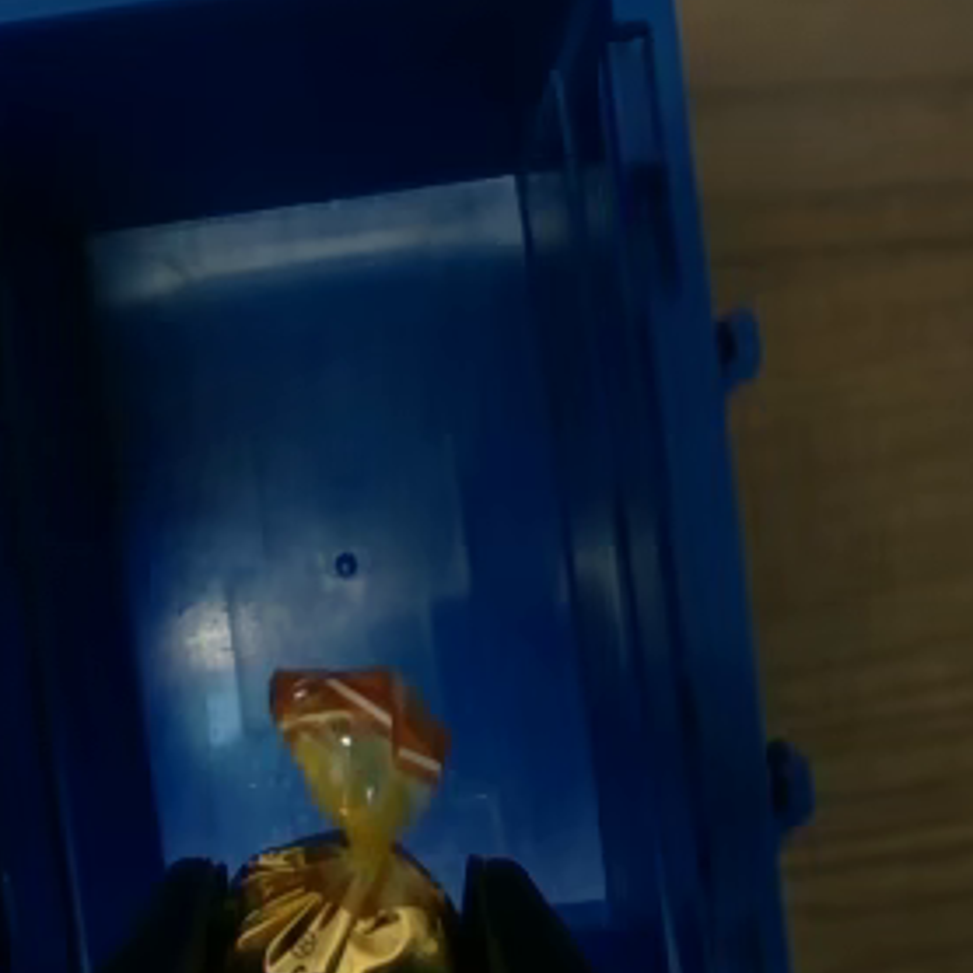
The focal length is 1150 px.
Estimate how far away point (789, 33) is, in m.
0.212
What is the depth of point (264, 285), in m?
0.208
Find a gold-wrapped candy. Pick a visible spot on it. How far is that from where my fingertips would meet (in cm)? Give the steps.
Where the fingertips would meet: at (372, 867), depth ≈ 9.9 cm
Gold-wrapped candy: at (341, 960), depth ≈ 8.5 cm
Forward = object depth − fingertip depth = 8.5 − 9.9 = -1.4 cm
Right of the fingertips ≈ -0.2 cm
Down from the fingertips ≈ 0.2 cm
Straight-line distance = √(forward² + right² + down²) = √((-1.4)² + (-0.2)² + 0.2²) = 1.4 cm
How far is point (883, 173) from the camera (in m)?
0.211
